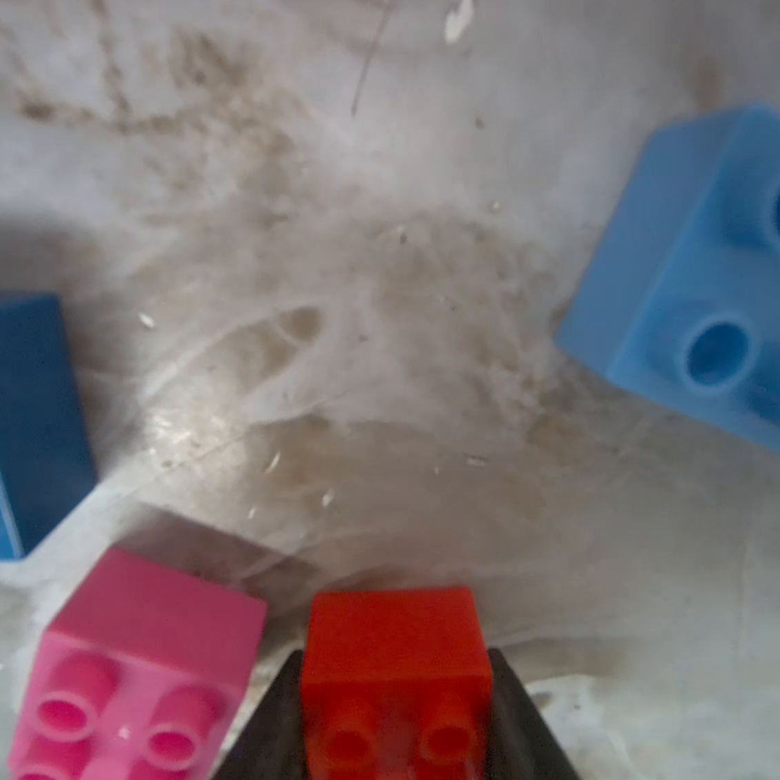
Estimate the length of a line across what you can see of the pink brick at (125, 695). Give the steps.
Physical size ≈ 3.1 cm
Edge pixels: (35, 662), (225, 732)
Apparent size = √((225 - 35)² + (732 - 662)²) = 202 px
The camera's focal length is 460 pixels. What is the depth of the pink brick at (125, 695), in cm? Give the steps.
Distance = focal length × physical size / apparent size = 460 × 3.1 / 202 = 7.1 cm
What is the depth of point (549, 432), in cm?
8.3
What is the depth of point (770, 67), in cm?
6.5
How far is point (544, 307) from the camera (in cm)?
7.5
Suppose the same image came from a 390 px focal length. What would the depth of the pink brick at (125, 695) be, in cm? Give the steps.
Distance = focal length × physical size / apparent size = 390 × 3.1 / 202 = 6.0 cm
